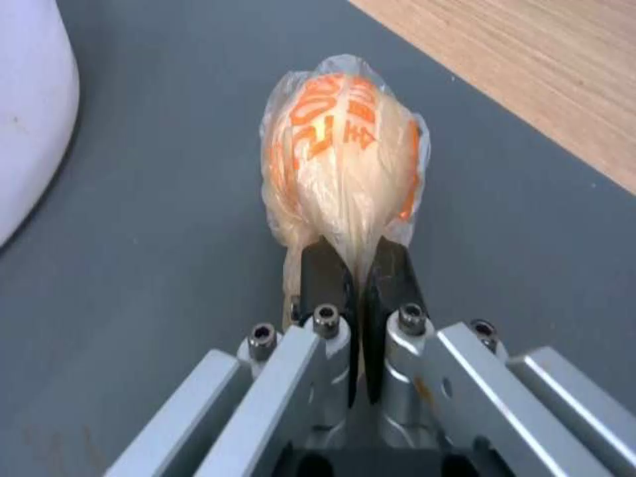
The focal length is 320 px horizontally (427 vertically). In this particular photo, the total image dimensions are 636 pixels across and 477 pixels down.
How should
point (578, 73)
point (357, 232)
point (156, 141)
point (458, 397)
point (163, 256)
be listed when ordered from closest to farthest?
point (458, 397)
point (357, 232)
point (163, 256)
point (156, 141)
point (578, 73)

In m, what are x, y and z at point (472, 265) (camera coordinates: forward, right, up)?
(0.136, 0.064, -0.009)

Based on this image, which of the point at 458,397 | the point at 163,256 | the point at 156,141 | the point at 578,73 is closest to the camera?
the point at 458,397

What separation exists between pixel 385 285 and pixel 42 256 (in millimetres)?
138

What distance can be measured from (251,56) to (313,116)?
0.09 meters

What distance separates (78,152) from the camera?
154mm

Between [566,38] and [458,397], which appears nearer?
[458,397]

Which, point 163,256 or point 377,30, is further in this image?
point 377,30

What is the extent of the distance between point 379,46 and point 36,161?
7.08 inches

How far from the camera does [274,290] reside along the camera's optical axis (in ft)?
0.42

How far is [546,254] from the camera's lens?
13.9 centimetres

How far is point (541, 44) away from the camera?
20.1 cm

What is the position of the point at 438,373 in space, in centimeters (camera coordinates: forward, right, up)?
(7.9, 2.9, -2.5)

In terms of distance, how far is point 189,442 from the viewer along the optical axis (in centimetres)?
6.3

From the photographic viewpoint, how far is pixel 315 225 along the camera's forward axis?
0.382ft

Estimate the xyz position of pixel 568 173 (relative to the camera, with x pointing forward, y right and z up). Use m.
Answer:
(0.158, 0.123, 0.023)

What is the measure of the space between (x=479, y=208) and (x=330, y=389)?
101 mm

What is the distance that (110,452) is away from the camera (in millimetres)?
104

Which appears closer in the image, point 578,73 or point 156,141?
point 156,141

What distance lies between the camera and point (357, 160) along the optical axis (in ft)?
0.38

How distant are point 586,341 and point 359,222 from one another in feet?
0.32

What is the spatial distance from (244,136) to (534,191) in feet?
0.47

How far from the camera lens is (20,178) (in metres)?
0.14
